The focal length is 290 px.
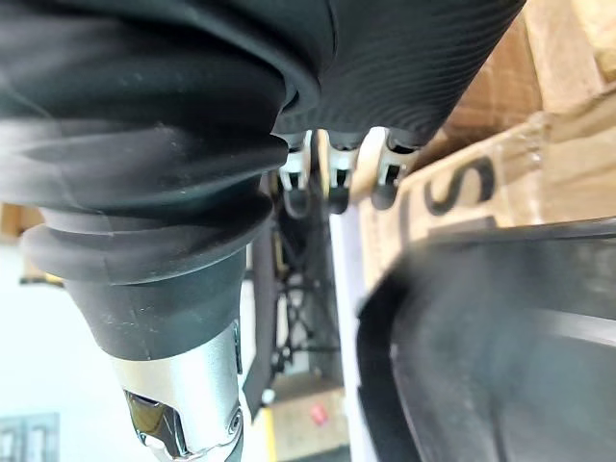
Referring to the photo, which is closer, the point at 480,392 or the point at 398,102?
the point at 398,102

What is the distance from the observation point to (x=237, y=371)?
84 millimetres

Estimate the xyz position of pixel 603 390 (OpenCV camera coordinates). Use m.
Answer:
(0.074, 0.036, 0.069)

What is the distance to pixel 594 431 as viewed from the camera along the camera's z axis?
7.2 cm

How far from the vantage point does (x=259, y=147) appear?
0.053 m

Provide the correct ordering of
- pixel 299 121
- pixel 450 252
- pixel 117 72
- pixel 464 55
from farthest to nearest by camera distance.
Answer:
pixel 450 252 → pixel 299 121 → pixel 464 55 → pixel 117 72

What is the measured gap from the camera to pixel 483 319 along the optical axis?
0.101 m

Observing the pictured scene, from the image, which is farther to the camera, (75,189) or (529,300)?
(529,300)

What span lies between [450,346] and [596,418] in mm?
48

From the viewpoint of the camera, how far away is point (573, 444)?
0.078m

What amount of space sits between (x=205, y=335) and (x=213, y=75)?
5.0 centimetres

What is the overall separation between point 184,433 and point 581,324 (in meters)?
0.102

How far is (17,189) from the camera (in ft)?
0.135

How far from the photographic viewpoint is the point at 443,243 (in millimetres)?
122

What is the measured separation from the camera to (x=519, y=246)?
9.0cm

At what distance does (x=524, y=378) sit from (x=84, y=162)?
0.401 feet

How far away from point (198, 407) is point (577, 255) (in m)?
0.101

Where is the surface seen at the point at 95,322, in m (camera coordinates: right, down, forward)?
(-0.040, 0.015, 0.057)

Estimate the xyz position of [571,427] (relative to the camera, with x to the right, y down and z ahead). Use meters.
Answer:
(0.074, 0.050, 0.077)

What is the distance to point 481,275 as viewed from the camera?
102 mm

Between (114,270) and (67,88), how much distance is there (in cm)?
2.7

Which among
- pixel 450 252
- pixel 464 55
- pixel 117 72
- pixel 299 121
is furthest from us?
pixel 450 252
